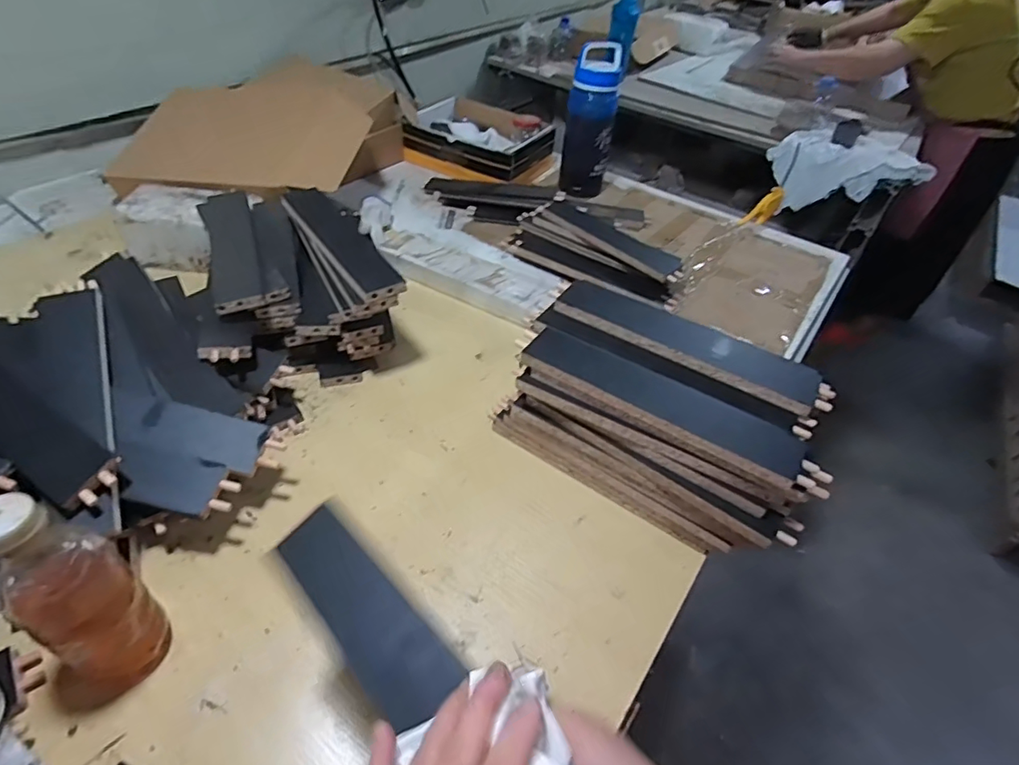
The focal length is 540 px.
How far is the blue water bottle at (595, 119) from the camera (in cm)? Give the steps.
Endpoints: (604, 41), (575, 197)
Actual size ≈ 33.2 cm
Size in pixels = √((604 - 575)² + (197 - 41)²) = 159 px
Distance from the camera = focal length · actual size / size in pixels = 540 · 33.2 / 159 = 112.8 cm
